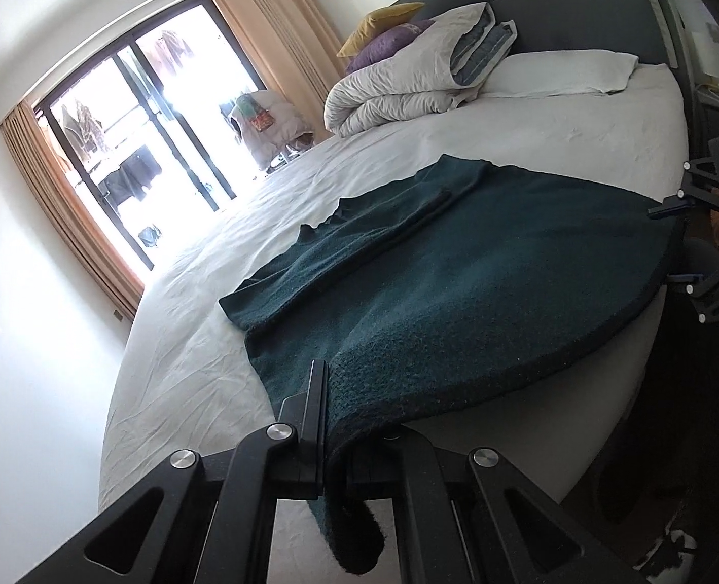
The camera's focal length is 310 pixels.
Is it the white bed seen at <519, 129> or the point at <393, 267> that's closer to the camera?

the point at <393, 267>

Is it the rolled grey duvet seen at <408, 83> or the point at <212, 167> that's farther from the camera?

the point at <212, 167>

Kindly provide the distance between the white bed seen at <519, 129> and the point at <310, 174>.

74.8 centimetres

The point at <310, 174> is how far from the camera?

108.4 centimetres

